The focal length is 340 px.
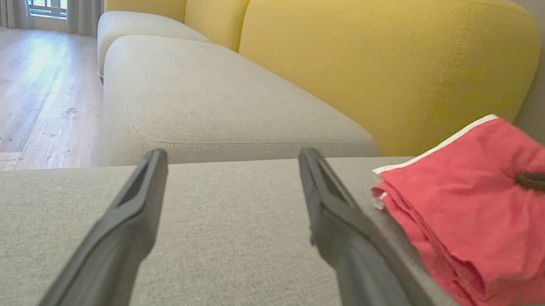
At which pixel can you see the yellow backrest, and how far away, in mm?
(389,55), 819 mm

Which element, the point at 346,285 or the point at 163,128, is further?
the point at 163,128

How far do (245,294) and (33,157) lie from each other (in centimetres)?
105.7

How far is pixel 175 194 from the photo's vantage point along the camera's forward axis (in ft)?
1.089

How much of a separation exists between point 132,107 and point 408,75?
0.594 meters

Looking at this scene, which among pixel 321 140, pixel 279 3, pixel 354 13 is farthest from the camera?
pixel 279 3

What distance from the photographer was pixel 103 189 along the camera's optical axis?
321mm

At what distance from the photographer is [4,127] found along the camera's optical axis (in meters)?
1.111

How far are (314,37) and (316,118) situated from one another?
0.444 metres

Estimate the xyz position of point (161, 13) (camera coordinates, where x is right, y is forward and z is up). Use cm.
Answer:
(-85.2, 247.2, 108.4)

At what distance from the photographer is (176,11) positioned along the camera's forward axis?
2501 millimetres

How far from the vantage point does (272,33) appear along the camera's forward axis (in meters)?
1.335

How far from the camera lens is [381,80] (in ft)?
2.738

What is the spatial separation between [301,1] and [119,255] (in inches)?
48.66

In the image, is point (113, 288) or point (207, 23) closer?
point (113, 288)

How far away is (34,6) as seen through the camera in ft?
9.449

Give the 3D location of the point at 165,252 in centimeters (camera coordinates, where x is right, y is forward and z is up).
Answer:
(-8.2, 25.4, -7.6)

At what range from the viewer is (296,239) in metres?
0.303
